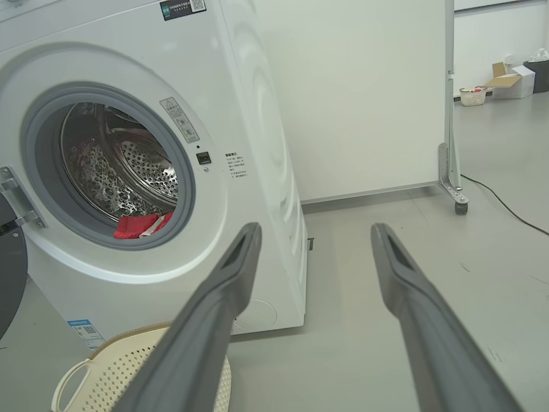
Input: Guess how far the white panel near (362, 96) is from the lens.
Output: 905 mm.
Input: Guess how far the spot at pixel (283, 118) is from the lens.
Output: 969 mm.
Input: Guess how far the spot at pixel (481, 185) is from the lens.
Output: 1018 mm.
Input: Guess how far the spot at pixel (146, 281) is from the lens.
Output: 607 mm.
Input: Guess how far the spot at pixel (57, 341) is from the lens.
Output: 843 mm.
